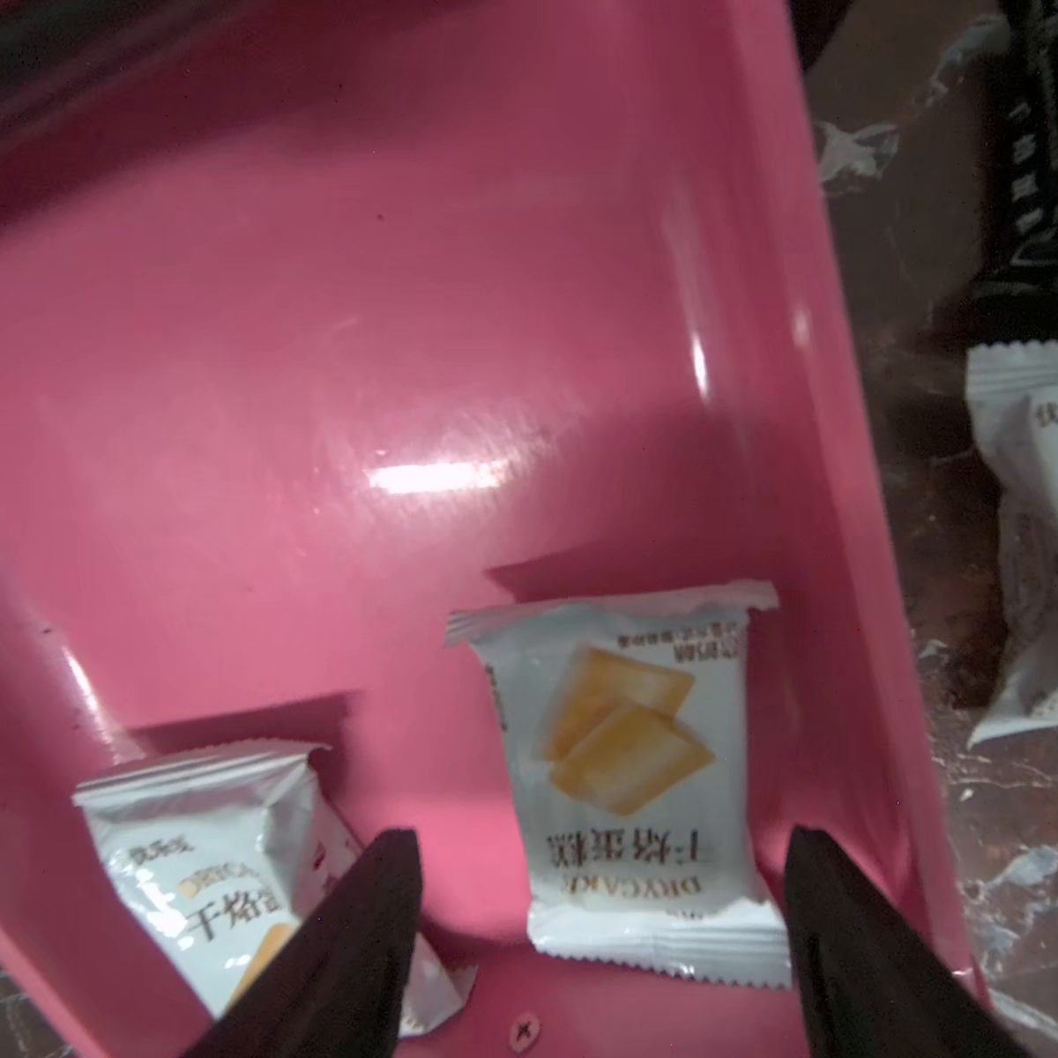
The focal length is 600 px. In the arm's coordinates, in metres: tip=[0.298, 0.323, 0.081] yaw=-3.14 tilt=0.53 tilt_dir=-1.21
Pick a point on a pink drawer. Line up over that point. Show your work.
Pink drawer: pixel (316, 365)
Going straight down, the gripper lands at: (616, 824)
Error right in the picture ≈ -0.050 m
Error up in the picture ≈ 0.076 m
Picture right, in the arm's axes = (cos(yaw), sin(yaw)) = (cos(-3.14), sin(-3.14)) = (-1.000, -0.002)
Picture up, in the arm's axes = (-sin(yaw), cos(yaw)) = (0.002, -1.000)
Move = error right * picture right + error up * picture up = -0.050 * (-1.000, -0.002) + 0.076 * (0.002, -1.000) = (0.050, -0.076) m
Target = tip + move = (0.298, 0.323) + (0.050, -0.076) = (0.348, 0.247) m
Length of the move = sqrt(0.050^2 + (-0.076)^2) = 0.091 m
Lined up already (within 0.02 m)? 0.091 >= 0.02, so no
